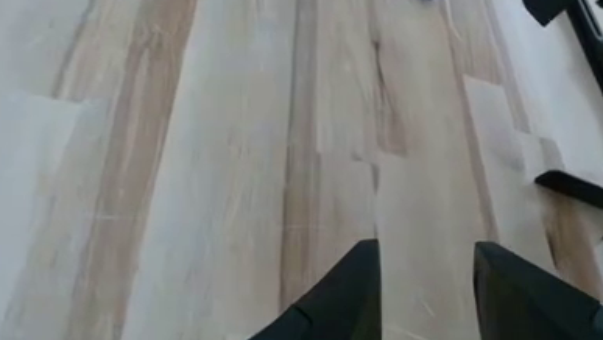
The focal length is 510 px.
Depth-wise, the spot at (x=229, y=195) or the spot at (x=343, y=123): which comes first? Use a full sentence.
Comparing the spot at (x=229, y=195) with the spot at (x=343, y=123), the nearer to the camera is the spot at (x=229, y=195).
Find the depth of the spot at (x=31, y=47). Use a full sentence.
The spot at (x=31, y=47) lies at roughly 11.9 inches from the camera.
Tell me which of the spot at (x=356, y=85) and the spot at (x=326, y=230) sits nearer to the lens. Use a full sentence.
Between the spot at (x=356, y=85) and the spot at (x=326, y=230), the lens is nearest to the spot at (x=326, y=230).
Estimate, in the real 3D scene, the distance from the spot at (x=343, y=123) to the spot at (x=326, y=230). Use a full sentence.
The spot at (x=343, y=123) and the spot at (x=326, y=230) are 3.4 inches apart.
the depth at the spot at (x=246, y=44)? Tell me briefly.
The spot at (x=246, y=44) sits 14.1 inches from the camera.
Quick one: depth of the spot at (x=306, y=24)? Use a full sentence.
Along the camera's viewing axis, the spot at (x=306, y=24) is 15.4 inches out.
Measure how far the spot at (x=356, y=85) and the spot at (x=246, y=44) are from each other. Use a full sentence.
Going straight from the spot at (x=356, y=85) to the spot at (x=246, y=44) covers 3.2 inches.
